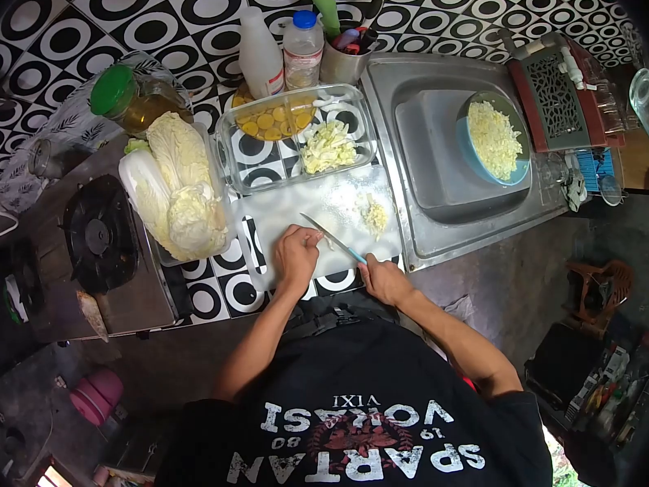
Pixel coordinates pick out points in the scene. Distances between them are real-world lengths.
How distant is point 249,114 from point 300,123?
0.10 meters

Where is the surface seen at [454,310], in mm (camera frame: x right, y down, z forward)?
(855, 438, 1448)

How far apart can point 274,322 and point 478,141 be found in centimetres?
52.7

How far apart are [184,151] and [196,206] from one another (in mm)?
96

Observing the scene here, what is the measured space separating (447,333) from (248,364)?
0.32 m

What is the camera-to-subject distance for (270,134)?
46.1 centimetres

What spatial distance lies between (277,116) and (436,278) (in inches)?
52.31

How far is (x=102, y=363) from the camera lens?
120.8cm

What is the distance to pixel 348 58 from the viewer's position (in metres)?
0.34

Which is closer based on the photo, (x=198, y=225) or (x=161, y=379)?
(x=198, y=225)

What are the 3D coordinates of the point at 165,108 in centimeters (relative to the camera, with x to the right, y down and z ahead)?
(-26.2, -22.5, 31.1)

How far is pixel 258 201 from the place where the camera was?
0.49 metres

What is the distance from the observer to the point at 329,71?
0.39m

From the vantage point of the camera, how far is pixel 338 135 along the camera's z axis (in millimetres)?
460

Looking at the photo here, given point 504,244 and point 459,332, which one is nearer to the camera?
point 459,332

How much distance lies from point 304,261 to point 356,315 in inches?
5.12

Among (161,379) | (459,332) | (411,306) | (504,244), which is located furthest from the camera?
(504,244)

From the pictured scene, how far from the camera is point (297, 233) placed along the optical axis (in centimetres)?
45.5

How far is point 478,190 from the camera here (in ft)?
1.63

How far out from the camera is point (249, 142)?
0.47m

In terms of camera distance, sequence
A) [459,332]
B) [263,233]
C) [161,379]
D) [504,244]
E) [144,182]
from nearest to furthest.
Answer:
[144,182]
[459,332]
[263,233]
[161,379]
[504,244]

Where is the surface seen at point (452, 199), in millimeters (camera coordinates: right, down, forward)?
(274, -95, 485)

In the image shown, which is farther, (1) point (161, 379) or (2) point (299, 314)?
(1) point (161, 379)
